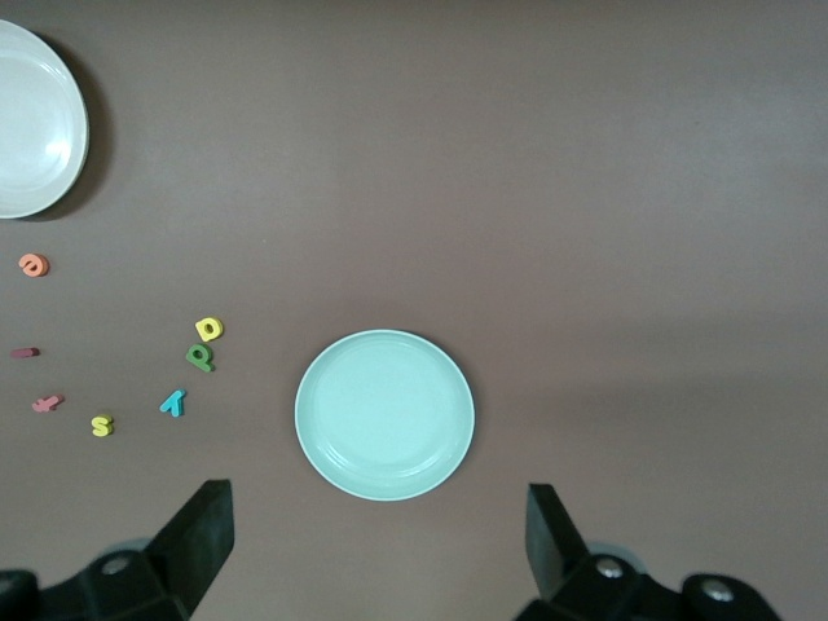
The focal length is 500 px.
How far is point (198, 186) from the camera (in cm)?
54.4
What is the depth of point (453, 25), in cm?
50.5
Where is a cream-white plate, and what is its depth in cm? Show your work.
Position in the image: (32, 118)
Edge pixels: (44, 42), (44, 208)
Apparent size = 208 − 42 = 166 px
Physical size ≈ 16.9 cm
Depth = focal length × physical size / apparent size = 500 × 16.9 / 166 = 50.9 cm
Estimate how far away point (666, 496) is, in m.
0.577
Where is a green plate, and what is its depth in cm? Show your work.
Position in the image: (386, 415)
Edge pixels: (294, 415), (475, 415)
Apparent size = 475 − 294 = 181 px
Physical size ≈ 20.1 cm
Depth = focal length × physical size / apparent size = 500 × 20.1 / 181 = 55.5 cm
